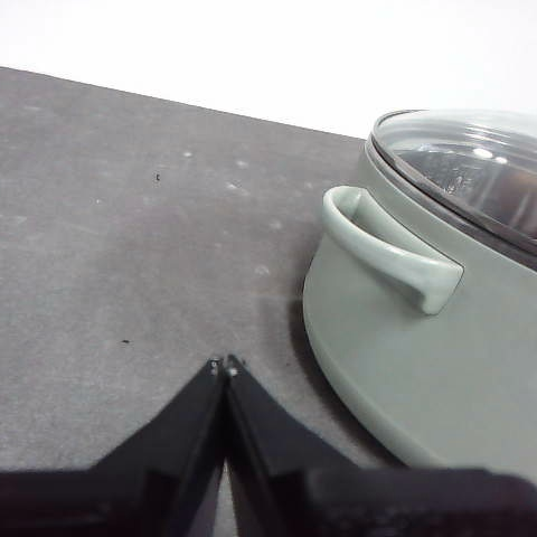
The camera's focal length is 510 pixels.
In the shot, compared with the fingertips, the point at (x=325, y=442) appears lower.
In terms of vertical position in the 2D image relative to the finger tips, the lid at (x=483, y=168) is further up.
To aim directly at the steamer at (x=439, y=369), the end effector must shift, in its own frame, down.
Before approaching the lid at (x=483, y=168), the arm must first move 17.3 centimetres to the right and 1.6 centimetres up.
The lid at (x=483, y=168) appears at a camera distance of 33.9 centimetres.
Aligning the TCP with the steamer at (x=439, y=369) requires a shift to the right.
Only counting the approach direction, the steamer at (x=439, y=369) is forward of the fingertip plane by 9.4 centimetres.
